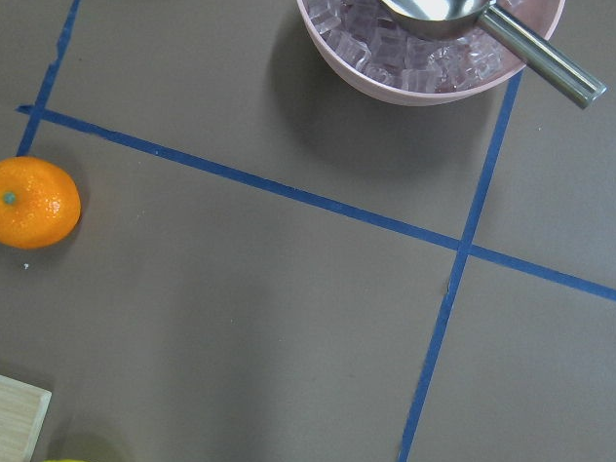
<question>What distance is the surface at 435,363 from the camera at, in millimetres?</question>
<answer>398</answer>
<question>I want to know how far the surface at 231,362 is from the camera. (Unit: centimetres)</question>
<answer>39</answer>
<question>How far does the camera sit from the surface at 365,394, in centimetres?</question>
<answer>40</answer>
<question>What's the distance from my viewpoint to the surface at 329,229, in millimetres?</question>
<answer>403</answer>
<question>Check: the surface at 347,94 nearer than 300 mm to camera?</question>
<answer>No.</answer>
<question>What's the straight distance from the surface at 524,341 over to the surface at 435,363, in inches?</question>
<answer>3</answer>
